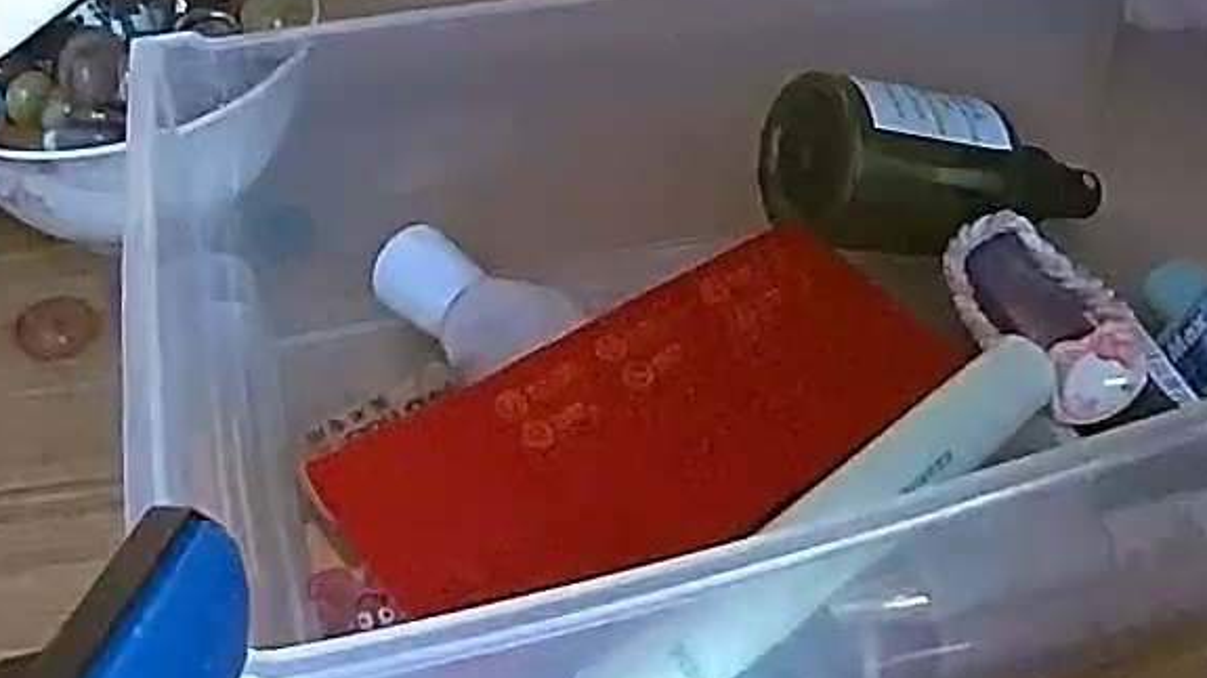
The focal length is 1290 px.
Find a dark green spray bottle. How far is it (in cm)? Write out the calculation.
Location: (918, 152)
Edge pixels: (916, 259), (943, 92)
Apparent size = √((943 − 916)² + (259 − 92)²) = 169 px
Physical size ≈ 4.0 cm
Distance from the camera = focal length × physical size / apparent size = 1290 × 4.0 / 169 = 30.5 cm
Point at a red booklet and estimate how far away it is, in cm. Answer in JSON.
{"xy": [645, 414], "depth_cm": 23.5}
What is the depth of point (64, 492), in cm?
24.3
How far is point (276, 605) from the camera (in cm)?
21.6
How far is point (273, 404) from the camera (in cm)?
26.6
